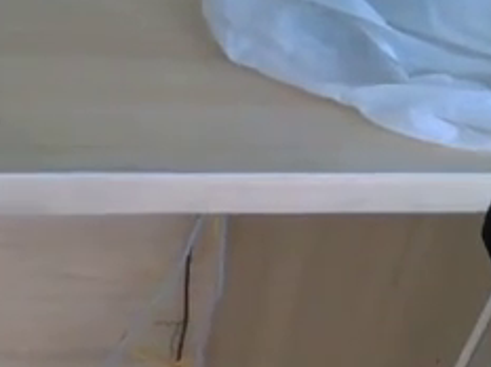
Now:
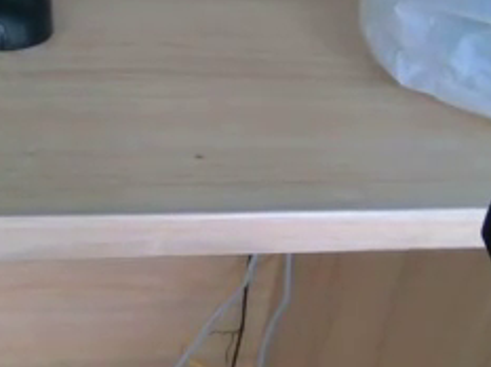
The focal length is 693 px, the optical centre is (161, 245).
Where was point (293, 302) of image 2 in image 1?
[226, 292]
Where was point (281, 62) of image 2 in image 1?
[124, 38]
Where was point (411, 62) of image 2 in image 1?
[240, 36]
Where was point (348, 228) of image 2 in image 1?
[127, 189]
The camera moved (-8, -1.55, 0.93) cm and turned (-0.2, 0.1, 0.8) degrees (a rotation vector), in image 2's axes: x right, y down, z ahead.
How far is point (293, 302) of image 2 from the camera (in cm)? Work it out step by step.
In image 1: (226, 292)
Lens distortion: small
Without the rotation = (226, 292) rotated by (0.2, -0.1, -0.8) degrees = (225, 289)
Parallax in x = 225 - 293 = -68 px
Pixels from centre = 225 - 161 = 64 px
Depth = (focal length · move right - pixels from centre · move ahead) / parallax = (693 · (-8) - 64 · 0.93) / (-68) = (-5544 - 59.52) / (-68) = -5603.52 / (-68) = 82.4 cm
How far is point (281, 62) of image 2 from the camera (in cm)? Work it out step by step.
In image 1: (124, 38)
Lens distortion: small
Without the rotation = (124, 38) rotated by (0.2, -0.1, -0.8) degrees = (120, 36)
Parallax in x = 120 - 281 = -161 px
Pixels from centre = 120 - 161 = -41 px
Depth = (focal length · move right - pixels from centre · move ahead) / parallax = (693 · (-8) - (-41) · 0.93) / (-161) = (-5544 - (-38.13)) / (-161) = -5505.87 / (-161) = 34.2 cm
